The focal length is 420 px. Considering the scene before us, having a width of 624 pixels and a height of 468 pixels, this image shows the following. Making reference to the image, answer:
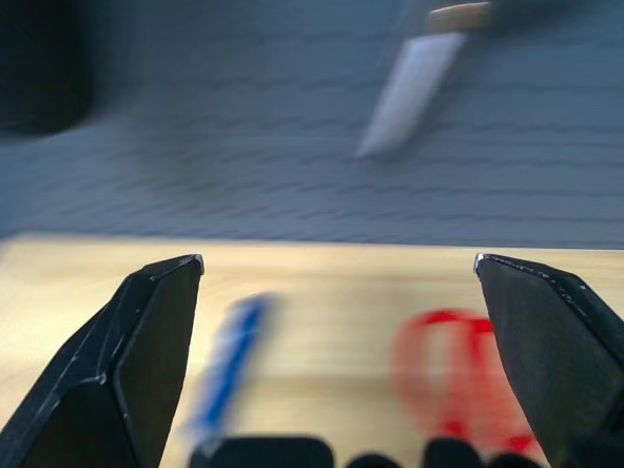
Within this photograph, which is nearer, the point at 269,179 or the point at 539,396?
the point at 539,396

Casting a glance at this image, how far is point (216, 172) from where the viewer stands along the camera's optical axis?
0.960 feet

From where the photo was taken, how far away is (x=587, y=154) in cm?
26.1

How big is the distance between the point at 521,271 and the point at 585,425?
3.1cm

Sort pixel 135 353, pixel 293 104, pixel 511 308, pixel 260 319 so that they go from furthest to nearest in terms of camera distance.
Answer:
1. pixel 260 319
2. pixel 293 104
3. pixel 511 308
4. pixel 135 353

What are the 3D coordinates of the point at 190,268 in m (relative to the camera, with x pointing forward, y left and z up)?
(0.095, 0.028, -0.008)

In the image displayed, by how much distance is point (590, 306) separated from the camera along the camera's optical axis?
0.234 feet

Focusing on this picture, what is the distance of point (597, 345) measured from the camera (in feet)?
0.215

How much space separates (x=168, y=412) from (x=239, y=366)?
8.26 inches

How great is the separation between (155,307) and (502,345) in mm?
76

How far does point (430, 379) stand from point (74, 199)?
0.302 m

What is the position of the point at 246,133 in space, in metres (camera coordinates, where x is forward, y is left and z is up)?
(0.262, 0.042, 0.064)

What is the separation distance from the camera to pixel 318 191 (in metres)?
0.301

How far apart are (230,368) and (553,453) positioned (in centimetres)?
23.2

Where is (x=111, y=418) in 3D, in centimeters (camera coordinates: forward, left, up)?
(6.1, 3.0, -2.8)

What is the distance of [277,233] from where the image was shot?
339 mm

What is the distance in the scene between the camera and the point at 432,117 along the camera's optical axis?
0.789ft

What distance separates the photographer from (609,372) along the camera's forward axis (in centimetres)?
6.3

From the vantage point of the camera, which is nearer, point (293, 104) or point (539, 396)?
point (539, 396)

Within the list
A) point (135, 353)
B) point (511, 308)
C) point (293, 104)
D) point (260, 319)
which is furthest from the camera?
point (260, 319)

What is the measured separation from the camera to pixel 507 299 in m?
0.093

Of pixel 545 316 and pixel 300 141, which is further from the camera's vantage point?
pixel 300 141

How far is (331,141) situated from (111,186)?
0.174 meters
